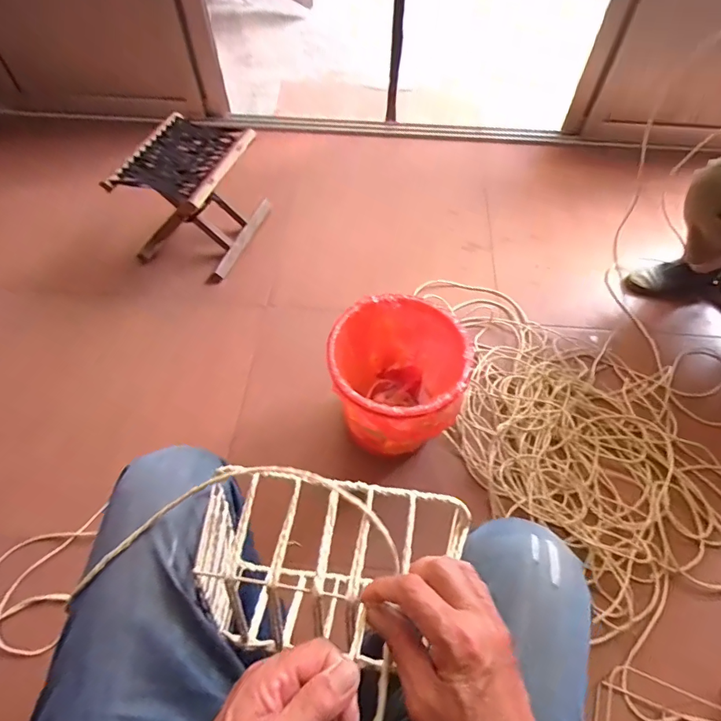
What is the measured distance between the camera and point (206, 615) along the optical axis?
40.4 cm

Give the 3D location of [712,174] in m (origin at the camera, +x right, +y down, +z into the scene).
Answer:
(0.654, -0.345, 0.840)

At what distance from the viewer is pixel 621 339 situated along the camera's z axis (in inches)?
42.69

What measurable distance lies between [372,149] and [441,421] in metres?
1.195

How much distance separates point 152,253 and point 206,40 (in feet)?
2.483

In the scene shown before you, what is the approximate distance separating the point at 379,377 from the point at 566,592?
0.644 metres

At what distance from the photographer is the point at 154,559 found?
0.396m

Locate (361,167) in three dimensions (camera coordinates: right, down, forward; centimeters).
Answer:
(0.3, -66.3, 155.5)

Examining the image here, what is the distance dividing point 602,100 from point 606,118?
5.3 centimetres

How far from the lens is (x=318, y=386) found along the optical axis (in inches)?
45.35

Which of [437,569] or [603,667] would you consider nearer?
[437,569]

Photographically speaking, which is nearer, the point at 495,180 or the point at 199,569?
the point at 199,569

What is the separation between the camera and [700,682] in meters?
0.725

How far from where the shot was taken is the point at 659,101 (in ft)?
4.498

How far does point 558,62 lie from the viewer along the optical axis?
205.5cm

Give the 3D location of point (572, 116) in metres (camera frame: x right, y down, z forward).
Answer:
(0.709, -0.816, 1.513)

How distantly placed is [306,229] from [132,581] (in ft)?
3.478

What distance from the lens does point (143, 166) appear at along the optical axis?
3.628 ft

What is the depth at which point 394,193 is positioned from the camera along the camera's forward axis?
1470 millimetres

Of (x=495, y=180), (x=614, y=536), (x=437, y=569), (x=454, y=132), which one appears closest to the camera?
(x=437, y=569)

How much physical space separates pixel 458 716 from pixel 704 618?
754mm

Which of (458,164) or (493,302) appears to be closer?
(493,302)

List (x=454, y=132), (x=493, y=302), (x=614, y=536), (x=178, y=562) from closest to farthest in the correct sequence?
(x=178, y=562) → (x=614, y=536) → (x=493, y=302) → (x=454, y=132)
